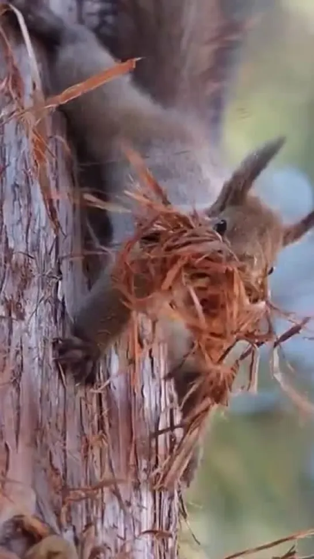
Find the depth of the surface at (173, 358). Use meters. About 0.493 metres
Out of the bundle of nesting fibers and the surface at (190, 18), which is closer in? The bundle of nesting fibers
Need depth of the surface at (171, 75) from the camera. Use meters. About 0.567 metres
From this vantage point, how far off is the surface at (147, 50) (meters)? About 0.559 metres
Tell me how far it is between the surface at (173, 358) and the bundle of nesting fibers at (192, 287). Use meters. About 0.081 metres
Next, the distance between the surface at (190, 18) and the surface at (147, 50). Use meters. About 0.027 metres
